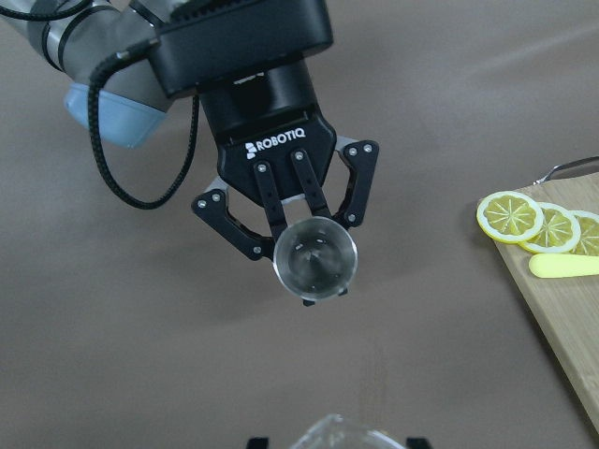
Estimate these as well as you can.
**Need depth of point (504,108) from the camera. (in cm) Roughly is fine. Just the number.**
52

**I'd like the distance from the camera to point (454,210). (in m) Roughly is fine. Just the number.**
0.46

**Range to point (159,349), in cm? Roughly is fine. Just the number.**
42

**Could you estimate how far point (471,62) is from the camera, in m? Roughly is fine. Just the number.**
0.57

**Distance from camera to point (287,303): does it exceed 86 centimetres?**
no

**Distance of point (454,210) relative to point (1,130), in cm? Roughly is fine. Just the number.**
64

